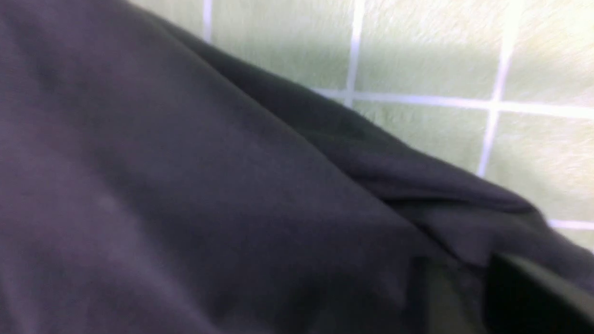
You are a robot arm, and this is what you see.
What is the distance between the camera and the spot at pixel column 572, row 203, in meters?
I'd estimate 0.138 meters.
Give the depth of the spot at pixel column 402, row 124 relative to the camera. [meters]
The camera is 0.137 meters from the spot at pixel column 402, row 124.
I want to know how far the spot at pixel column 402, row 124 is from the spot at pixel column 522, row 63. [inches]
Roughly 1.5 inches in a straight line.
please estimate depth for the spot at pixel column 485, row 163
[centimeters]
13.8 centimeters.
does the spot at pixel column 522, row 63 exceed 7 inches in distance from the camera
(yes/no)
No
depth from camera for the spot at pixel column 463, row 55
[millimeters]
It's about 128 millimeters away.
